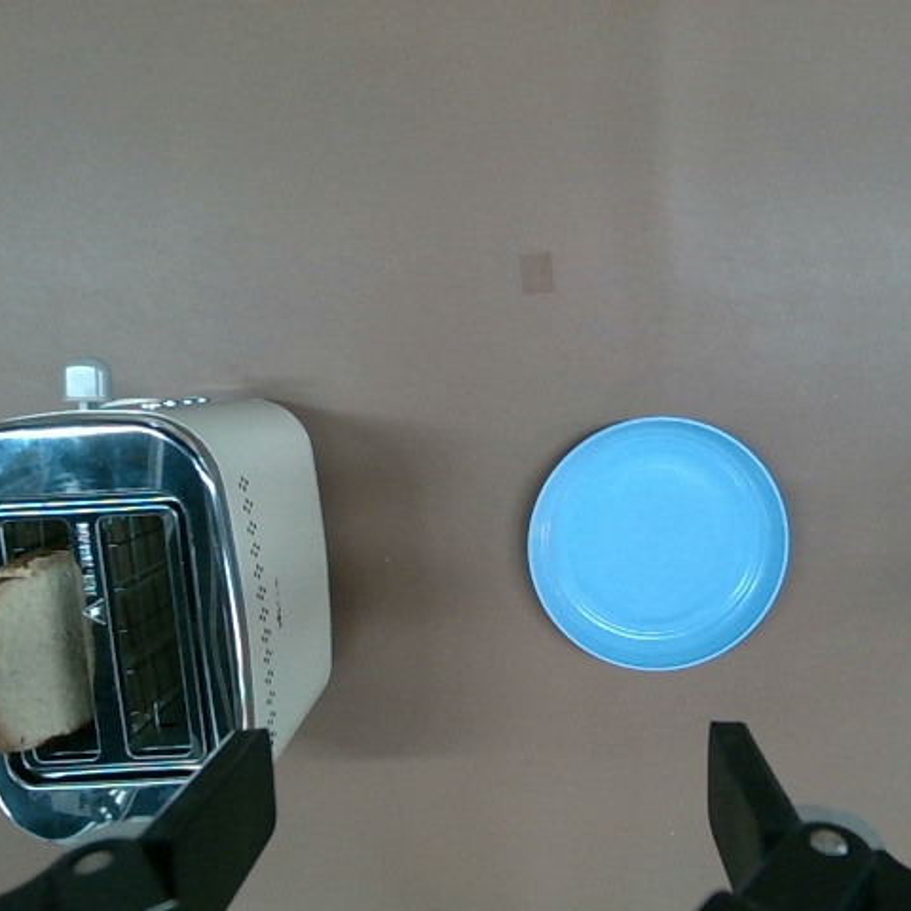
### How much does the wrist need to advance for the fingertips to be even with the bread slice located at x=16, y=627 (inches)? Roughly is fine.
Looks like 8 inches.

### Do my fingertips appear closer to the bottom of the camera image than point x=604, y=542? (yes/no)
Yes.

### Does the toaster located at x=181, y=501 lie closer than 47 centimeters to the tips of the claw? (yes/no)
Yes.

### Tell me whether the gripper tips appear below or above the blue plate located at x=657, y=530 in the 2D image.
The gripper tips appear below the blue plate located at x=657, y=530 in the 2D image.

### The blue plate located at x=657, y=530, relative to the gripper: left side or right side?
Right, I think.

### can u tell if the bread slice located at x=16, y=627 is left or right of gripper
The bread slice located at x=16, y=627? left.

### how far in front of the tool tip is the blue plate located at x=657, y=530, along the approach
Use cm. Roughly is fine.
41 centimeters forward.

